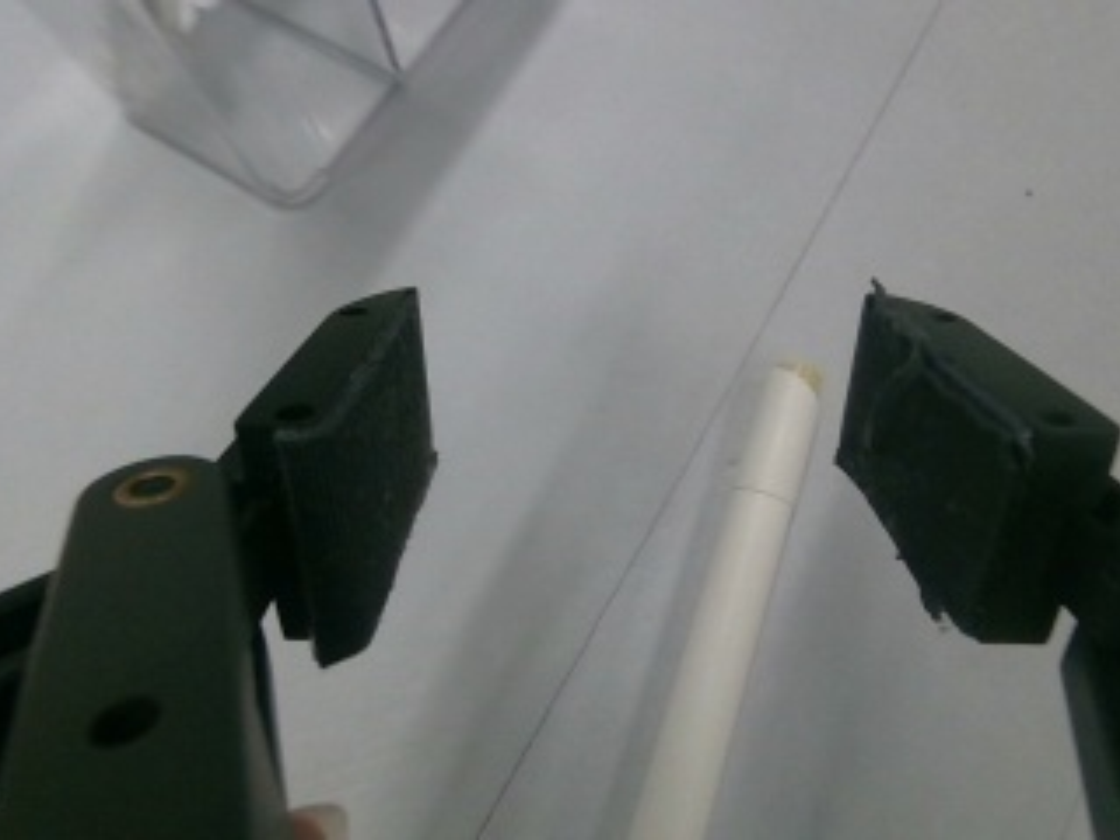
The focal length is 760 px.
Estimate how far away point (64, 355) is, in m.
0.169
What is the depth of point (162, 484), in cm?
7.5
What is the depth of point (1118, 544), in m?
0.073
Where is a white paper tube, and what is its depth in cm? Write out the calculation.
Position in the image: (677, 796)
Edge pixels: (700, 596), (761, 614)
Span in pixels = sqrt((761 - 700)**2 + (614 - 596)**2) = 64 px
Real span ~ 1.2 cm
Depth = focal length * real span / span in pixels = 760 * 1.2 / 64 = 14.2 cm
